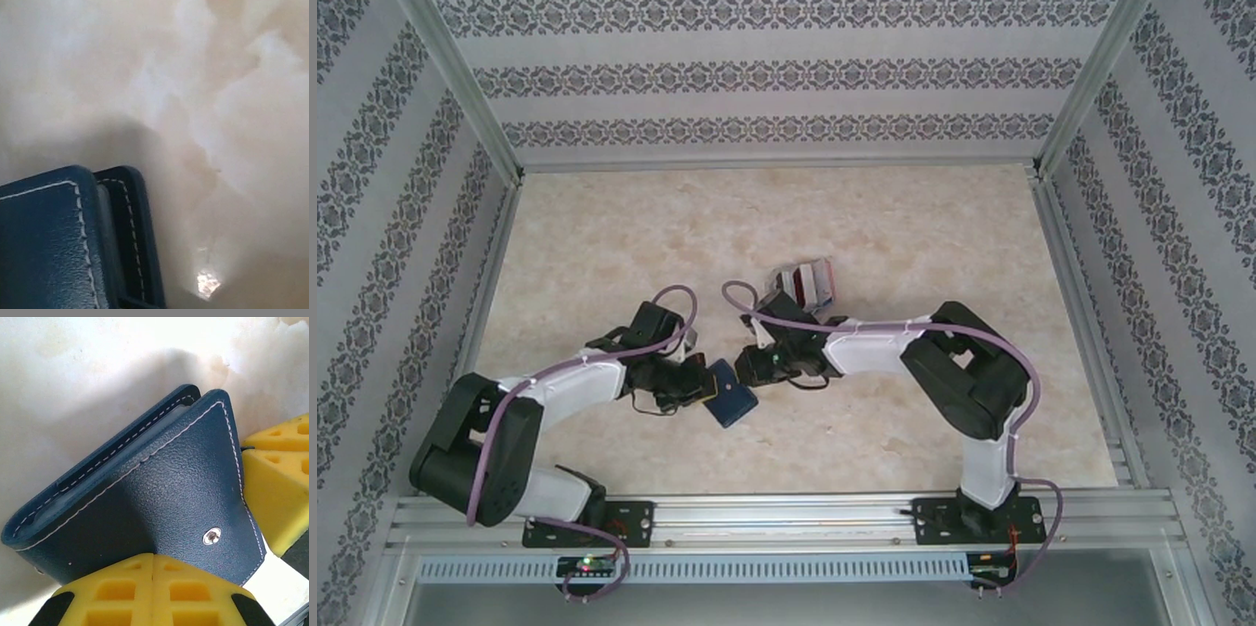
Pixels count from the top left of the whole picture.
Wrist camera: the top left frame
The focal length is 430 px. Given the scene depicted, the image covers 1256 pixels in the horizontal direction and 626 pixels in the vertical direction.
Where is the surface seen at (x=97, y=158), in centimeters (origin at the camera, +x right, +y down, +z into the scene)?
(-1.5, 0.1, 11.3)

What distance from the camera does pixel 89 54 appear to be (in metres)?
0.115

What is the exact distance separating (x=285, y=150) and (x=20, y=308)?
0.251ft

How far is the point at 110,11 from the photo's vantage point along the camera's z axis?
0.110 metres

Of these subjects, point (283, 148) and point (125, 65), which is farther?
point (125, 65)

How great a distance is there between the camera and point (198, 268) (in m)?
0.095

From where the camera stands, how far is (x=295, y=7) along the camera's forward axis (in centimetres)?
8.3

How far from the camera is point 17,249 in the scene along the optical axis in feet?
0.352

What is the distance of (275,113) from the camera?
0.278ft

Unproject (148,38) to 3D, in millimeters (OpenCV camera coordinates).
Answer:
(-1, -27, 104)

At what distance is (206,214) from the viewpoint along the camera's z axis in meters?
0.094

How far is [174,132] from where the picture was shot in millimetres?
99

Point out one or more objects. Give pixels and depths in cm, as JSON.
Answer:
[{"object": "card holder", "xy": [42, 257], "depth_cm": 10.2}]

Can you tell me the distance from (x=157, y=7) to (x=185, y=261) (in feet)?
0.195

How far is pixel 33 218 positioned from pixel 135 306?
3.3 centimetres

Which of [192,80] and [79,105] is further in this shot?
[79,105]

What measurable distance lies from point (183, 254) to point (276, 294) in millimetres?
23
